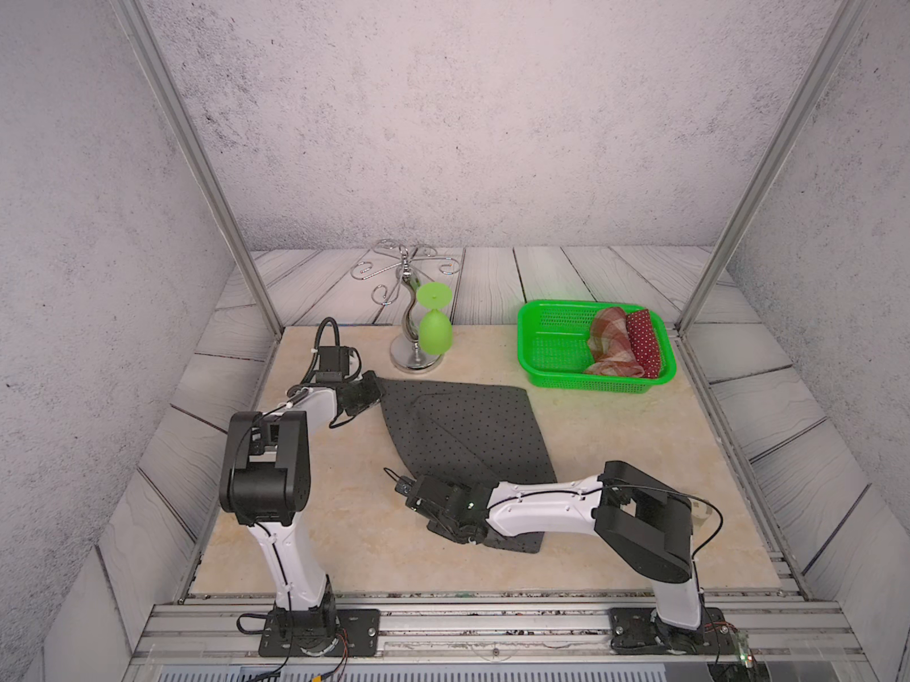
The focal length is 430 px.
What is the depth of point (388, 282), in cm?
94.1
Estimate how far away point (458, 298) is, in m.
1.201
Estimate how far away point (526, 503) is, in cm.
58.0
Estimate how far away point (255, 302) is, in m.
1.164
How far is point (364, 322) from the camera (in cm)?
127.0
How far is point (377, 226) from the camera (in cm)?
103.7
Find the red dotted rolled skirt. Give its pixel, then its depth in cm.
(642, 341), 107.1 cm
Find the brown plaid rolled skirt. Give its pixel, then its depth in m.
(609, 342), 1.062 m
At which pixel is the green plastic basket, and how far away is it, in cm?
(554, 351), 117.9 cm
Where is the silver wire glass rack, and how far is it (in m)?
(408, 356), 1.167 m
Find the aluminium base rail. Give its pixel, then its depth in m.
(498, 644), 0.737 m
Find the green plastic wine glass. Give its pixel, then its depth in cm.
(437, 332), 101.2 cm
